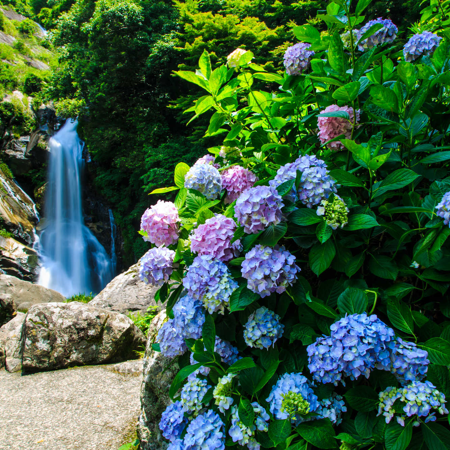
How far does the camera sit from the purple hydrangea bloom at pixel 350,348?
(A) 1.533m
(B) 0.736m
(B)
